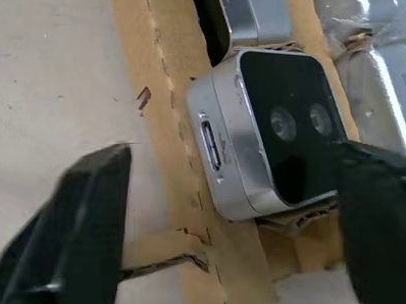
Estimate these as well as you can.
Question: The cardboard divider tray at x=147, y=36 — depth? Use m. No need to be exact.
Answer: It's roughly 0.12 meters from the lens.

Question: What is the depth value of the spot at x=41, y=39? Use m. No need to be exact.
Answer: It's 0.13 meters away.

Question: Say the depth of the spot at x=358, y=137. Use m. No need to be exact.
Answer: Roughly 0.13 meters.

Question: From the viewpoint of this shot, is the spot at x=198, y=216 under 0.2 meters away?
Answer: yes

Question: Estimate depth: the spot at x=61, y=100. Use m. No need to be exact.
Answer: 0.13 meters, roughly.

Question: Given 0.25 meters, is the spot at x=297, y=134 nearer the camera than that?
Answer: yes

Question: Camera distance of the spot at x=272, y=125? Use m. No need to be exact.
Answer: I'd say 0.10 meters.

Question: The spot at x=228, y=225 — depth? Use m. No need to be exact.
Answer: It's 0.11 meters away.

